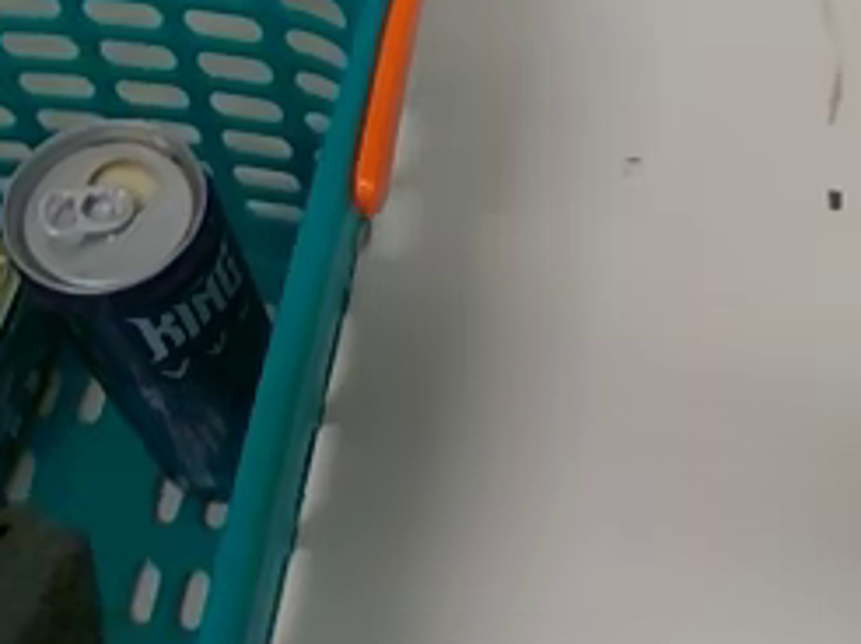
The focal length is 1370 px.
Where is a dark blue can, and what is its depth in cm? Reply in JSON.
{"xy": [113, 218], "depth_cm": 36.1}
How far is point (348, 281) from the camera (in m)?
0.36
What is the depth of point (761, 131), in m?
0.39
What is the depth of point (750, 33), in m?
0.41
